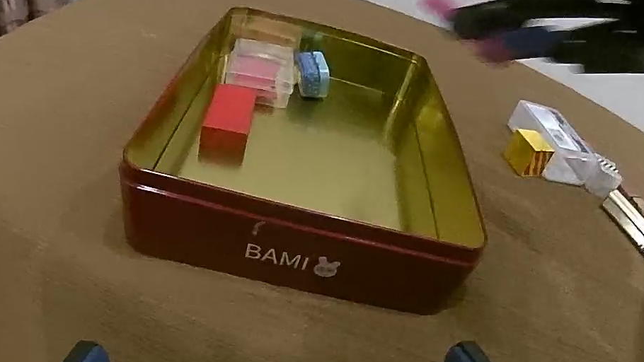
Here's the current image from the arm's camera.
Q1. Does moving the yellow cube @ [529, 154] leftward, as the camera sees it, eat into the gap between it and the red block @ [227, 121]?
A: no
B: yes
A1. B

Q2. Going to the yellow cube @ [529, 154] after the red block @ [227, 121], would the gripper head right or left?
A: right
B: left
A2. A

